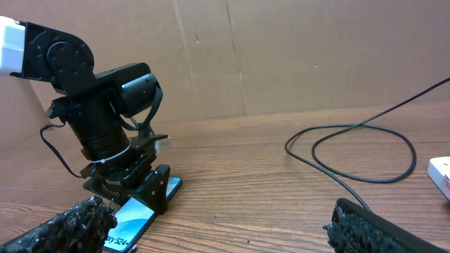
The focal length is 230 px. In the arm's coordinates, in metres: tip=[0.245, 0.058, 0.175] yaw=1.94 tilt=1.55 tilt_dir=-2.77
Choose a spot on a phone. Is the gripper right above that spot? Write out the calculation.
Phone: pixel (135, 216)
Spot straight below the gripper: below the image
Error right in the image ≈ -0.179 m
Error up in the image ≈ 0.191 m
Image right, in the arm's axes = (cos(yaw), sin(yaw)) = (cos(1.94), sin(1.94)) = (-0.361, 0.933)
Image up, in the arm's axes = (-sin(yaw), cos(yaw)) = (-0.933, -0.361)
Move = error right × image right + error up × image up = -0.179 × (-0.361, 0.933) + 0.191 × (-0.933, -0.361) = (-0.114, -0.236) m
New position = tip + move = (0.245, 0.058) + (-0.114, -0.236) = (0.131, -0.178) m
Length of the move = √((-0.114)² + (-0.236)²) = 0.262 m
Lined up (within 0.02 m)? 0.262 ≥ 0.02, so no
